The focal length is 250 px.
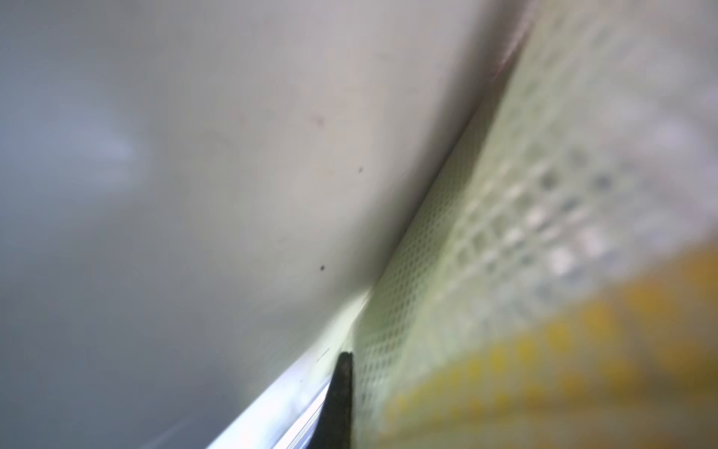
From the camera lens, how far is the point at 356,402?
0.234 feet

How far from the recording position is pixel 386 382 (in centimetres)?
7.1

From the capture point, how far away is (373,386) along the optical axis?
0.073m
